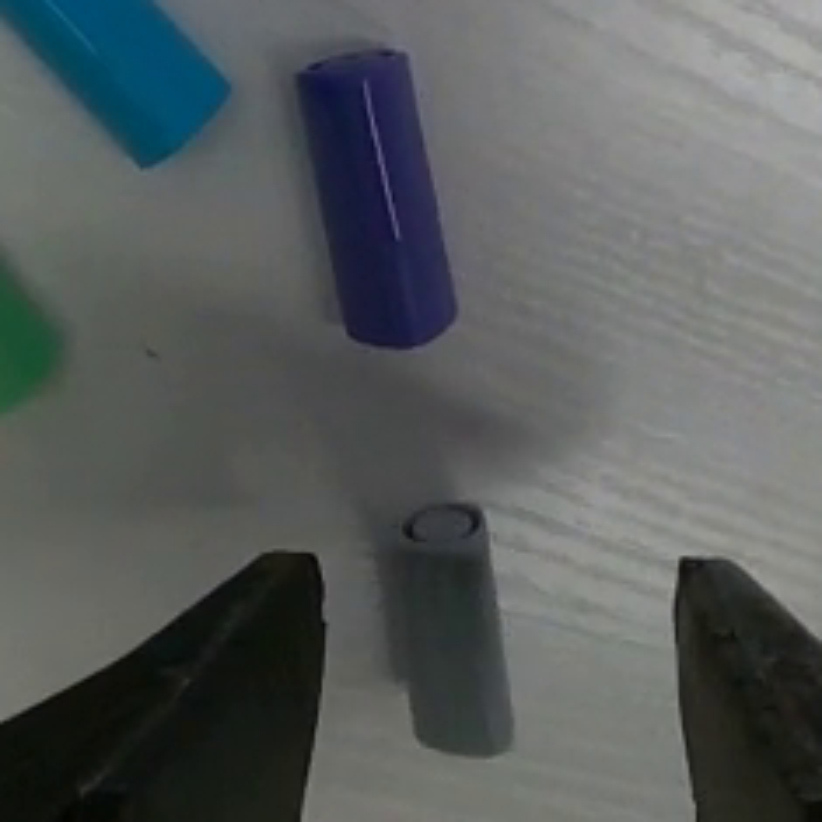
- lens-to-grey pen cap distance: 7 inches
